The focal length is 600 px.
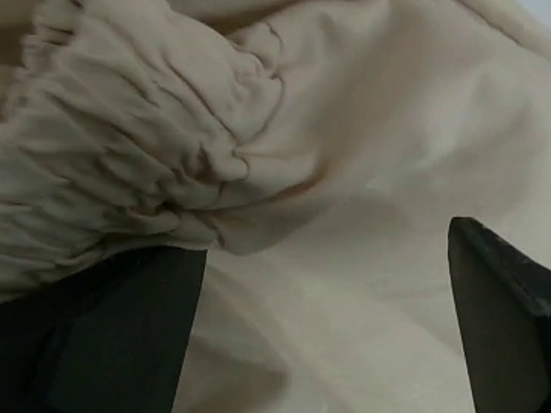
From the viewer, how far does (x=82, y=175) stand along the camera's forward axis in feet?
0.358

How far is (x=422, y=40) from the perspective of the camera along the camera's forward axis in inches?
6.05

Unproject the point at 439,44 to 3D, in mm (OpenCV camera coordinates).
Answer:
(45, -44, 156)

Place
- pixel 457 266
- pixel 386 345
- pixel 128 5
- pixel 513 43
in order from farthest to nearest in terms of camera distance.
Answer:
pixel 386 345 → pixel 513 43 → pixel 457 266 → pixel 128 5

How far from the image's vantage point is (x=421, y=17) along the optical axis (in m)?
0.153

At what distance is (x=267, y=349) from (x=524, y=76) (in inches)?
4.50

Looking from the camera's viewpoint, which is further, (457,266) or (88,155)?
(457,266)

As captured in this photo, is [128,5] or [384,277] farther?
[384,277]

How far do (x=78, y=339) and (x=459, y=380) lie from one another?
0.175 meters

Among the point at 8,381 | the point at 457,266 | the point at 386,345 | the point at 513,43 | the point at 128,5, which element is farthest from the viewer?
the point at 386,345

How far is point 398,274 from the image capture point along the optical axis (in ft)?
0.600

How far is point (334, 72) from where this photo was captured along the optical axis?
0.145 meters

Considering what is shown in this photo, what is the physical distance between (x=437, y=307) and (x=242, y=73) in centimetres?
11.4

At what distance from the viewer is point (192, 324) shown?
0.144m

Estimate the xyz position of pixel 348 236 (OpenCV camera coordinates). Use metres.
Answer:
(0.021, 0.008, 0.168)

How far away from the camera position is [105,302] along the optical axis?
0.096 m

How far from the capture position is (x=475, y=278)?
0.384 feet

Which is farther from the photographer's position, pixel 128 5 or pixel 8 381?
pixel 128 5

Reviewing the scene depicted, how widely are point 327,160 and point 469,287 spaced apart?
1.84 inches

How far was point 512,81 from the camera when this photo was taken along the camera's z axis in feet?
0.571

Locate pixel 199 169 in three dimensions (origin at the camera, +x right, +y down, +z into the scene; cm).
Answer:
(-1.5, -0.8, 12.1)

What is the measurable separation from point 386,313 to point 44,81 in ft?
0.421
